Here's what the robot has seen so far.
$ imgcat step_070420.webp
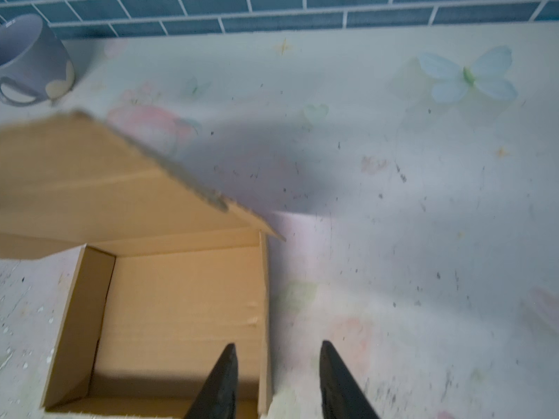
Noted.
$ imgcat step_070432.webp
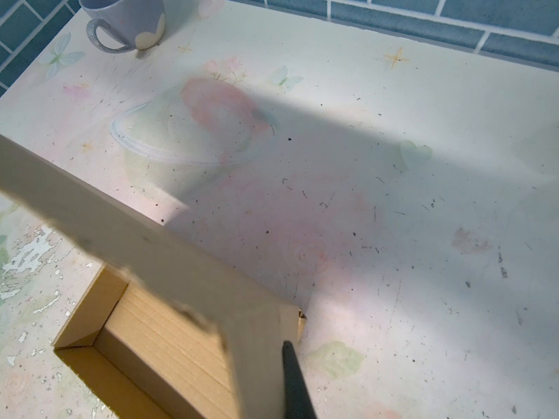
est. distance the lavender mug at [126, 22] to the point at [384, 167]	431 mm
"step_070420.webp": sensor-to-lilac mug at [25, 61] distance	364 mm
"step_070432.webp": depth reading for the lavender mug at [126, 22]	370 mm
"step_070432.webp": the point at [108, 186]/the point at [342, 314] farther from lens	the point at [108, 186]
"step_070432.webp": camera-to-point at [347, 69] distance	334 mm
